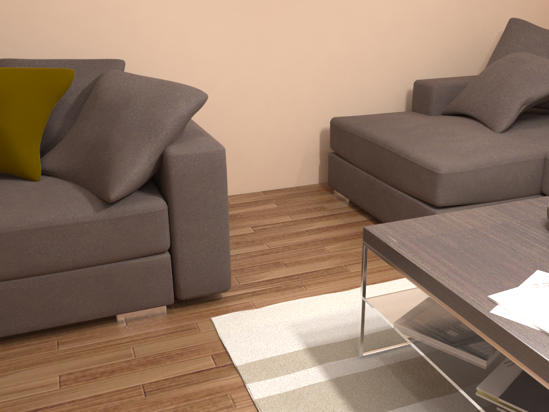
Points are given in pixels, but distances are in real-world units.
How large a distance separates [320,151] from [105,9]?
68.9 inches

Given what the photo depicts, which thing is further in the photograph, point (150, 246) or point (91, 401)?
point (150, 246)

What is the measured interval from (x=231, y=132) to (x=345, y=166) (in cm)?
82

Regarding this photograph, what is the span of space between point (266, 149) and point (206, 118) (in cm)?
49

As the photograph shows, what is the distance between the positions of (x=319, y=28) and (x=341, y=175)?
3.33ft

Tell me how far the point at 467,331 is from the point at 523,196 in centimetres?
145

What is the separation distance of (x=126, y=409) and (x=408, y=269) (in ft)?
3.57

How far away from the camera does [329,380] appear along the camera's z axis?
2168mm

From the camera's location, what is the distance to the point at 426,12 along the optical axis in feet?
13.8

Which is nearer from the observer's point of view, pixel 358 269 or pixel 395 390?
pixel 395 390

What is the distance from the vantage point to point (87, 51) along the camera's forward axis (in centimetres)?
349

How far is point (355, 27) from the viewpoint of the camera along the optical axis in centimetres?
406

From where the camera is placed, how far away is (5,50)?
3.34 meters

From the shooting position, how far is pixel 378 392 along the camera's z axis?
2103mm

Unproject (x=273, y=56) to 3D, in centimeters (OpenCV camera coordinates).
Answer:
(0, -101, 392)

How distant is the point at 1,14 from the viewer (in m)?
3.27

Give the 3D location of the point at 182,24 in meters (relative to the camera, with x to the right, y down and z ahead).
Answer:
(-0.58, -1.14, 3.64)

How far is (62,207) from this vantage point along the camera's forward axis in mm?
2361

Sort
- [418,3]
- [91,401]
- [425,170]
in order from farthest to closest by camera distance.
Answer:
[418,3], [425,170], [91,401]

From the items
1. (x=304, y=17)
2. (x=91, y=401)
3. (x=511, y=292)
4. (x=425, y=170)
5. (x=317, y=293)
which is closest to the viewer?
(x=511, y=292)

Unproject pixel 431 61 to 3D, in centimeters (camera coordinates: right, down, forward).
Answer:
(118, -108, 437)

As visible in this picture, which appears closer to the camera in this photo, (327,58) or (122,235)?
(122,235)

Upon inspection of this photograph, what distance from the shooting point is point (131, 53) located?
11.8ft
